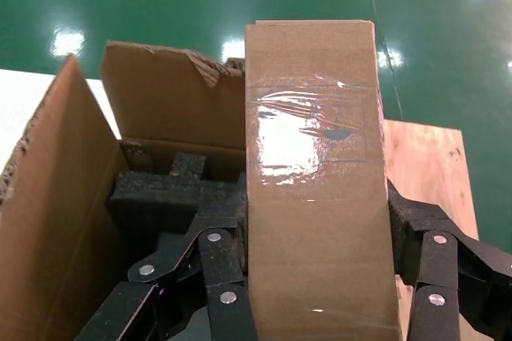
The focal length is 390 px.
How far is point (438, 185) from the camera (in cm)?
126.0
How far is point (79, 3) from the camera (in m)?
1.609
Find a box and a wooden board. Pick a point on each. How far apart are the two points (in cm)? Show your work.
Box: pixel (321, 289), depth: about 13.8 cm
Wooden board: pixel (423, 149), depth: about 132.7 cm
Offset in the image plane: about 46.7 cm
Depth offset = 132.7 - 13.8 = 118.9 cm
Distance = sqrt(offset in the image plane^2 + depth offset^2) = sqrt(46.7^2 + 118.9^2) = 127.7 cm
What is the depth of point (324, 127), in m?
0.148
